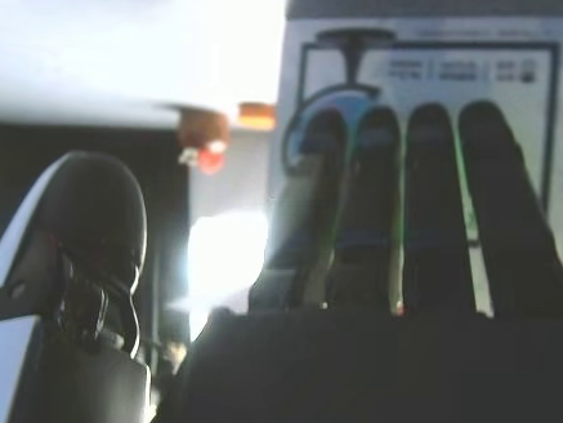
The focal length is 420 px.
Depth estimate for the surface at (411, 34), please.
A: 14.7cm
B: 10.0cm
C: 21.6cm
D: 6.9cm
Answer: C
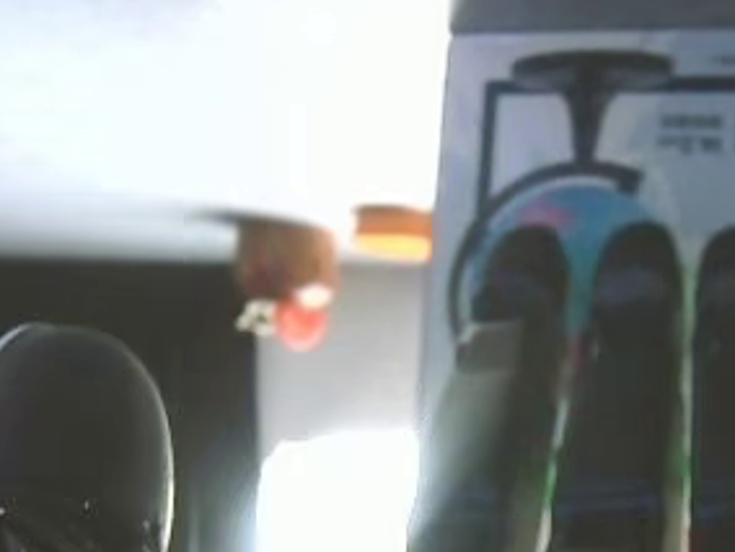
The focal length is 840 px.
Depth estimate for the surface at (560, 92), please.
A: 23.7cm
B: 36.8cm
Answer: A
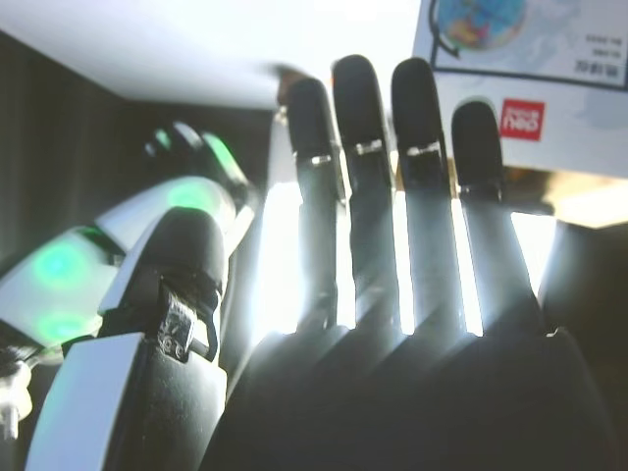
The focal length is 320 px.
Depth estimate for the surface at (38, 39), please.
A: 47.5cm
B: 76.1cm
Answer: A
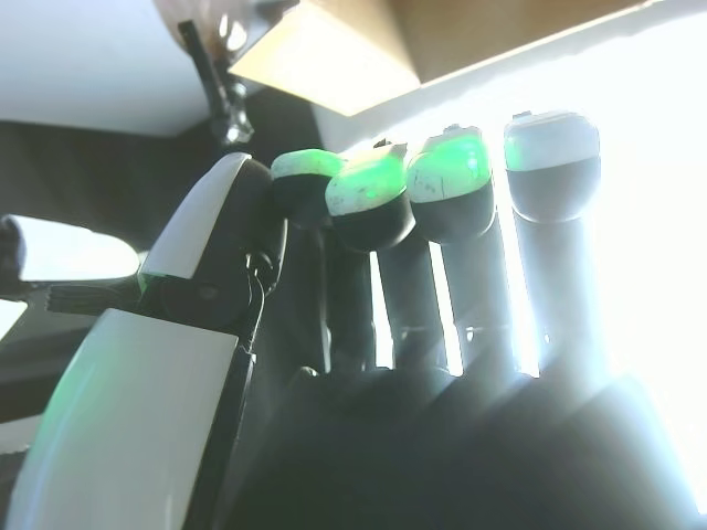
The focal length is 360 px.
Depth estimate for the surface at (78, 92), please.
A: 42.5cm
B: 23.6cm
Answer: A
